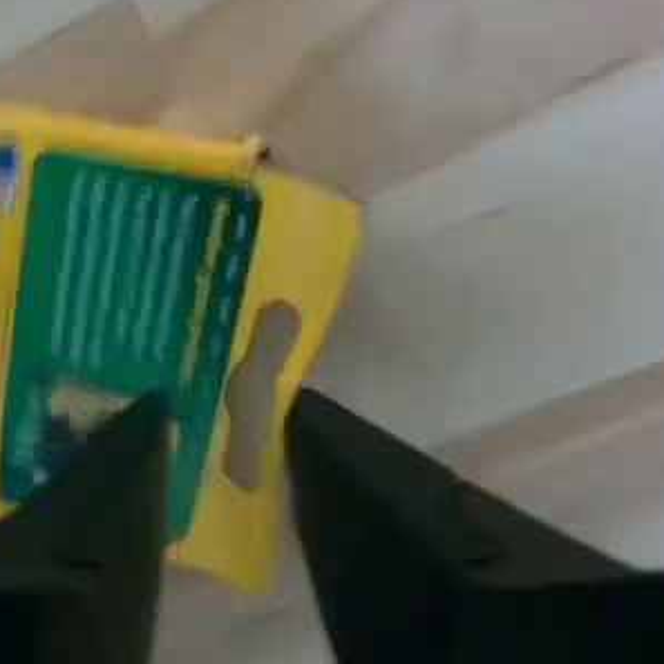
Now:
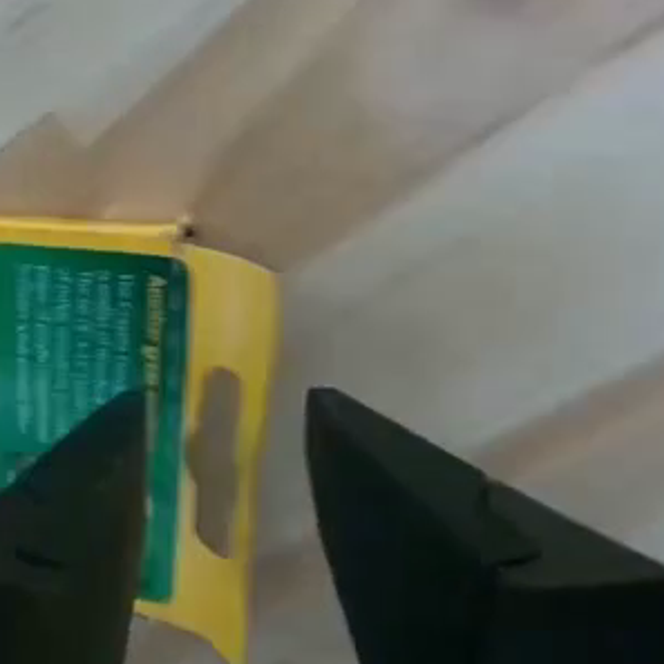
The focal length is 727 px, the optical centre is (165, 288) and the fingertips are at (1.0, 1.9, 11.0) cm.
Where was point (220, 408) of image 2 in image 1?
[271, 343]
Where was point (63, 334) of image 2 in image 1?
[113, 253]
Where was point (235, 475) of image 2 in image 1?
[274, 412]
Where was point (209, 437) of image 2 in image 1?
[253, 373]
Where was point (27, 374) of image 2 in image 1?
[68, 292]
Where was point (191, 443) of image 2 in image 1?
[233, 378]
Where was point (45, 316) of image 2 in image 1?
[96, 232]
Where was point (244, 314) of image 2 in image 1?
[314, 247]
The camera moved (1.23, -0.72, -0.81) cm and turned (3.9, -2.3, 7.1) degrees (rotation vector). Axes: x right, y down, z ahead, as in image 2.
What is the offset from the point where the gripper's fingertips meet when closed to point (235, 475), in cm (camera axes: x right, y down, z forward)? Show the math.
In image 1: (274, 412)
Lens distortion: small
With the camera's turn undone = (274, 412) rotated by (-3.9, 2.3, -7.1) degrees = (324, 448)
Disparity in x = 324 - 235 = 89 px
Pixels from centre = 324 - 165 = 159 px
Depth = (focal length * move right - pixels from centre * move ahead) / disparity = (727 * 1.23 - 159 * (-0.81)) / 89 = (894.21 - (-128.79)) / 89 = 1023 / 89 = 11.5 cm
Right of the camera = (x - centre x) * depth / focal length = (235 - 165) * 11.5 / 727 = 1.1 cm
Down from the camera = (y - centre y) * depth / focal length = (475 - 288) * 11.5 / 727 = 3.0 cm
From the fingertips = (right, down, depth) - fingertips = (1.1, 3.0, 11.5) - (1.0, 1.9, 11.0) = (0.1, 1.1, 0.5) cm
Between the fingers? maybe
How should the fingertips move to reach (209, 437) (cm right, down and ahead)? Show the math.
In image 1: (253, 373)
Lens distortion: small
With the camera's turn undone = (253, 373) rotated by (-3.9, 2.3, -7.1) degrees = (297, 411)
Disparity in x = 297 - 209 = 88 px
Pixels from centre = 297 - 165 = 132 px
Depth = (focal length * move right - pixels from centre * move ahead) / disparity = (727 * 1.23 - 132 * (-0.81)) / 88 = (894.21 - (-106.92)) / 88 = 1001.13 / 88 = 11.4 cm
Right of the camera = (x - centre x) * depth / focal length = (209 - 165) * 11.4 / 727 = 0.7 cm
Down from the camera = (y - centre y) * depth / focal length = (437 - 288) * 11.4 / 727 = 2.3 cm
From the fingertips = (right, down, depth) - fingertips = (0.7, 2.3, 11.4) - (1.0, 1.9, 11.0) = (-0.3, 0.4, 0.4) cm
Between the fingers? yes
